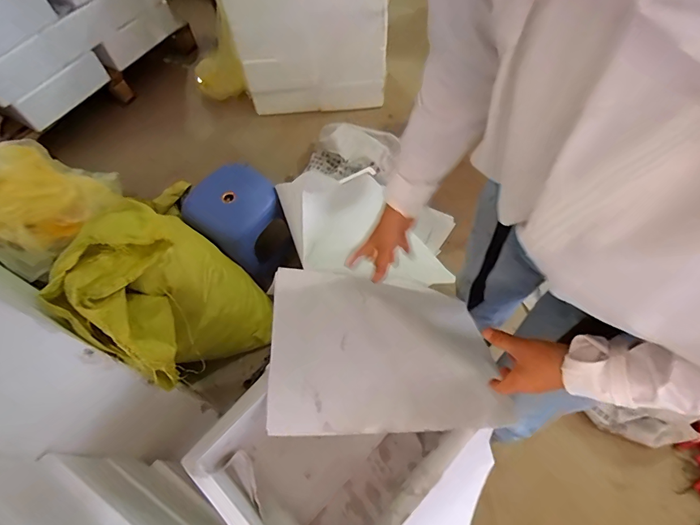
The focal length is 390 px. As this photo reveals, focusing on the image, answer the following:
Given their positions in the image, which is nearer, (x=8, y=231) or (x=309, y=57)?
(x=8, y=231)

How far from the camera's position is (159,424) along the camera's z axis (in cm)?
85.1

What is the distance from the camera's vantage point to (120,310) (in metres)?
0.623

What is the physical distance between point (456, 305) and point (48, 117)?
1.852 metres

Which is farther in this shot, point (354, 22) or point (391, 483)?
point (354, 22)

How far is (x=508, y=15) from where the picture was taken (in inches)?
8.66

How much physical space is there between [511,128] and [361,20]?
1.634 meters

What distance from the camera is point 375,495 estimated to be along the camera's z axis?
0.637m

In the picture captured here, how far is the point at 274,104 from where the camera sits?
1.649 metres

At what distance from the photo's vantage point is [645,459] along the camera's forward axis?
3.295ft

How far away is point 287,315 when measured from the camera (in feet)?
2.181

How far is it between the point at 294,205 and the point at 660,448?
47.19 inches

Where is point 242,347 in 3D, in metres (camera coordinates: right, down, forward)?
(-0.313, 0.246, 1.120)

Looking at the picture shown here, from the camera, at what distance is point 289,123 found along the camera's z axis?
1719mm

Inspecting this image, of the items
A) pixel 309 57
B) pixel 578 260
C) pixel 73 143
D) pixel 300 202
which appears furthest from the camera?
pixel 309 57

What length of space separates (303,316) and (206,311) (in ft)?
1.373

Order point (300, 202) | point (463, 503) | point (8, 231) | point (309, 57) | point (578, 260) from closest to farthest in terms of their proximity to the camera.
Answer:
point (578, 260) → point (463, 503) → point (8, 231) → point (300, 202) → point (309, 57)

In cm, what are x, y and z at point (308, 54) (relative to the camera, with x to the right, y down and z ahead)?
(-17.3, -86.5, 159.9)

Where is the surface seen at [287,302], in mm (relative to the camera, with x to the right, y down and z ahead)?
(-108, 70, 673)

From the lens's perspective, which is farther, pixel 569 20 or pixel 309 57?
pixel 309 57

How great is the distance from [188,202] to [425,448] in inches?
36.42

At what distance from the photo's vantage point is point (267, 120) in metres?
1.694

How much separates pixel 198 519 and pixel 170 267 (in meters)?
0.483
